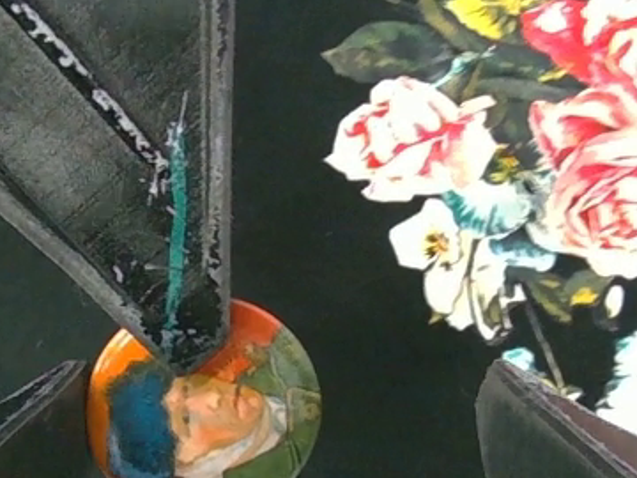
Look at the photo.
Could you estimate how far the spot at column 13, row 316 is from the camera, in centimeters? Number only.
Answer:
26.0
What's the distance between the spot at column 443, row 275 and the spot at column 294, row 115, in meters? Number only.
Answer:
0.082
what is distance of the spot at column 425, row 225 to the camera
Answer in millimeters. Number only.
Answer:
266
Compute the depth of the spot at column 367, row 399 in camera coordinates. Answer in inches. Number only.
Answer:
9.5
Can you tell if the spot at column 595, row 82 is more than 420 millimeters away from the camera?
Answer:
no
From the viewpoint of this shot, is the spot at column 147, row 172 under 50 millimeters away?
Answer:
no
